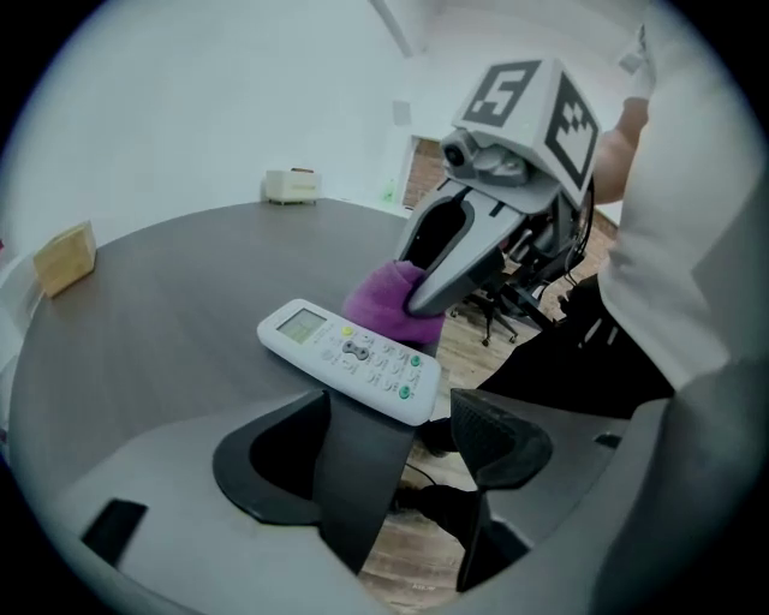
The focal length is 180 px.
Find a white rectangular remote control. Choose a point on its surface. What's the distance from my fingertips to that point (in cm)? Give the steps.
Where the fingertips would meet: pixel (399, 387), depth: about 11.0 cm
White rectangular remote control: pixel (350, 357), depth: about 11.6 cm
Ahead = object depth - fingertip depth = 11.6 - 11.0 = 0.6 cm
Right of the fingertips: about -3.2 cm
Down from the fingertips: about -1.8 cm
Distance = sqrt(ahead^2 + right^2 + down^2) = sqrt(0.6^2 + (-3.2)^2 + (-1.8)^2) = 3.7 cm
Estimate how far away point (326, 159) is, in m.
0.805
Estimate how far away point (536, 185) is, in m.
0.071
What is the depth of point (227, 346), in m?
0.109
